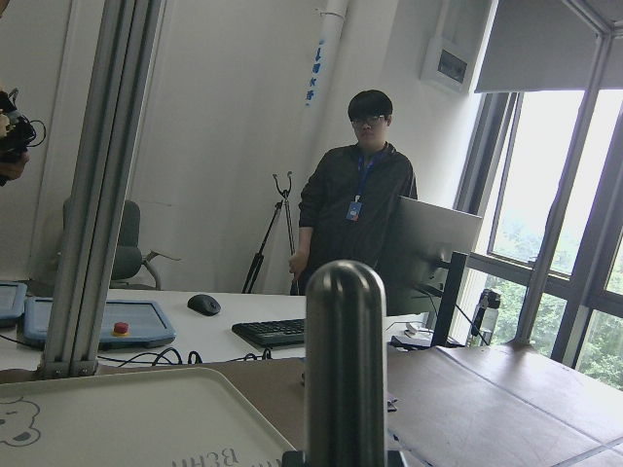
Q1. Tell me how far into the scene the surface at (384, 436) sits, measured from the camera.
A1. 0.118 meters

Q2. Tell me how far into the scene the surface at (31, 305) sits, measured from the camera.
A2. 1.010 meters

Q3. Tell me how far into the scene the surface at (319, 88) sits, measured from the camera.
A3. 2.662 meters

